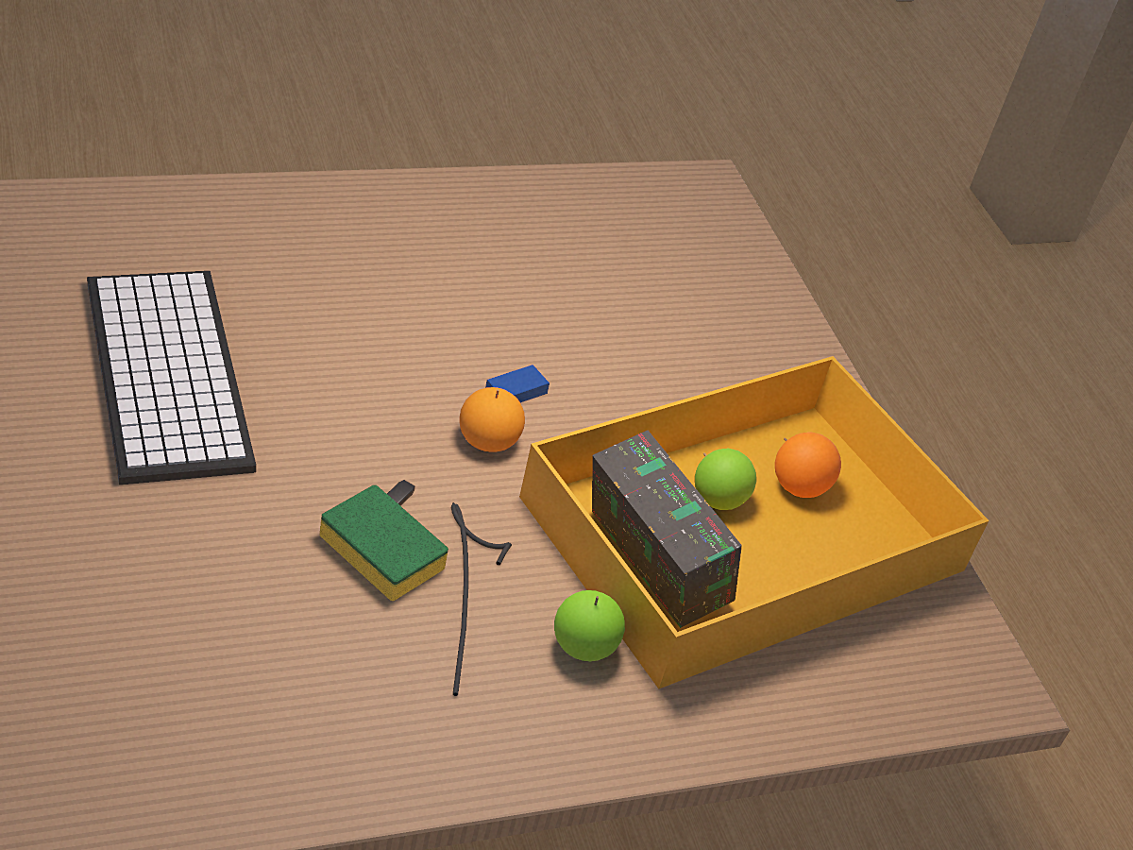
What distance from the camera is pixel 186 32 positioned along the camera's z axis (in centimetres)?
333.6

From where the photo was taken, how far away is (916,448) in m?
1.733

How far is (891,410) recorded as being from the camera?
286.5 cm

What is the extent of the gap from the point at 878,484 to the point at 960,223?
65.19 inches

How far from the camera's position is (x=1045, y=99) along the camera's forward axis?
10.325 feet

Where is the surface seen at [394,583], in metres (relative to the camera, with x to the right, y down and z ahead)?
(-0.158, 0.145, 1.545)

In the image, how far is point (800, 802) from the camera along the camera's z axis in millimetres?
2242

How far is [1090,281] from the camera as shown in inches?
127.89

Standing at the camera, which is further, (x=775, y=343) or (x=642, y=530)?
(x=775, y=343)

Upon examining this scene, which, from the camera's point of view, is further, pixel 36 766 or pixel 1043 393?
pixel 1043 393

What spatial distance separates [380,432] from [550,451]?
0.187 meters

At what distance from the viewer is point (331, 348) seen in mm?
1803

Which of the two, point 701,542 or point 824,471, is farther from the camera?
point 824,471

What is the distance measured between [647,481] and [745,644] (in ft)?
0.585

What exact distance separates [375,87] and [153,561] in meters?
1.929

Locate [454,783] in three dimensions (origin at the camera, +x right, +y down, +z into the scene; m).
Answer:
(-0.095, 0.303, 1.430)

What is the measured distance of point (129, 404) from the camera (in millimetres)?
1666
